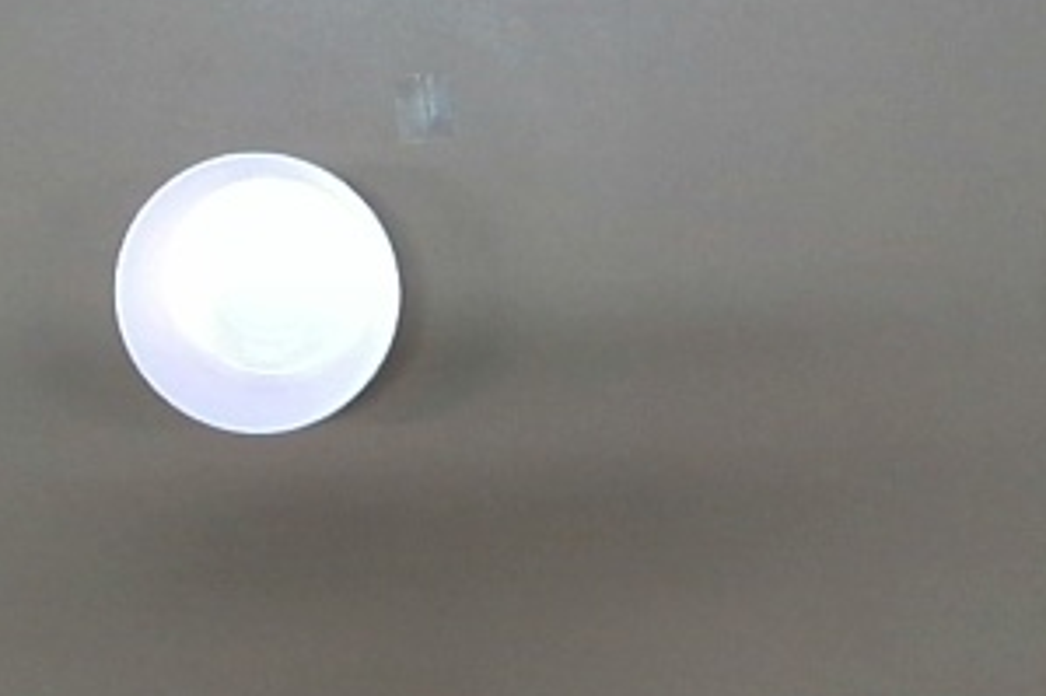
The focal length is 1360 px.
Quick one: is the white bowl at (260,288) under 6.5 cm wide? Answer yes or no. No
